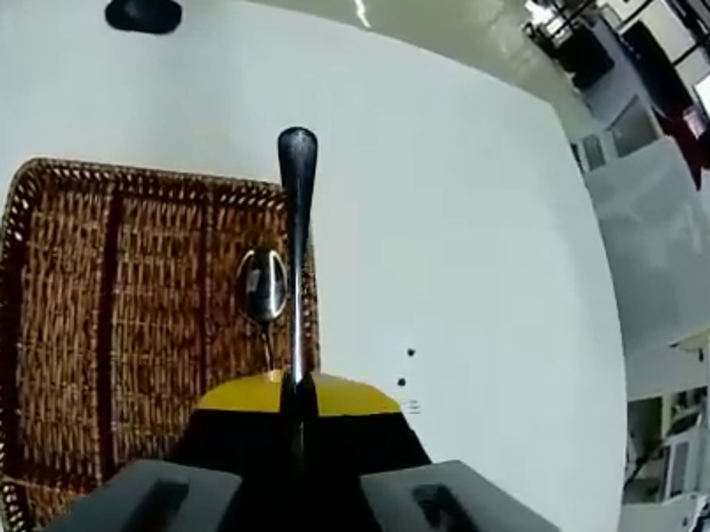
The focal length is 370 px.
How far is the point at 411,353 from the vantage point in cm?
38.6

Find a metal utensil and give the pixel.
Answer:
(296, 228)

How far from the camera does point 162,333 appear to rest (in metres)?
0.271

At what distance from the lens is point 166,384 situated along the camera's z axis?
0.261 metres

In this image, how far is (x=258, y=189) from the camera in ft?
0.986

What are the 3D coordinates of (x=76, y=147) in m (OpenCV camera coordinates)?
(-0.262, -0.107, 0.269)

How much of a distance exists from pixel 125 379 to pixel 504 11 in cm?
453.2

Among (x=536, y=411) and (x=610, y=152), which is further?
(x=610, y=152)

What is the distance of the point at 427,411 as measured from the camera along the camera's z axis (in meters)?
0.377

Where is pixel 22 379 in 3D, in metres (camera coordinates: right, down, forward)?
(-0.255, 0.105, 0.199)

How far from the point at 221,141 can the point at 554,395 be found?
0.569 metres

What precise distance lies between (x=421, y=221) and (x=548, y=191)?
1.155 ft

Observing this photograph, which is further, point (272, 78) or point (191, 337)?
point (272, 78)

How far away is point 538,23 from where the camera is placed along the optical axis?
3.557 m

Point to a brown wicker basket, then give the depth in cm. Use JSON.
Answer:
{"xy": [124, 333], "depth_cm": 25.5}

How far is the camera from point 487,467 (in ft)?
1.302

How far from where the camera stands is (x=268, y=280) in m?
0.300

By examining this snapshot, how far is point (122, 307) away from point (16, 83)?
0.286 m

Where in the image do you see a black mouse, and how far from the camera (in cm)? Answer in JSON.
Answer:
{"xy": [143, 11], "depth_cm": 31.4}

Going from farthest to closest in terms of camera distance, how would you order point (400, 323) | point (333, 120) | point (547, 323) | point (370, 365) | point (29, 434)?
point (547, 323) → point (333, 120) → point (400, 323) → point (370, 365) → point (29, 434)
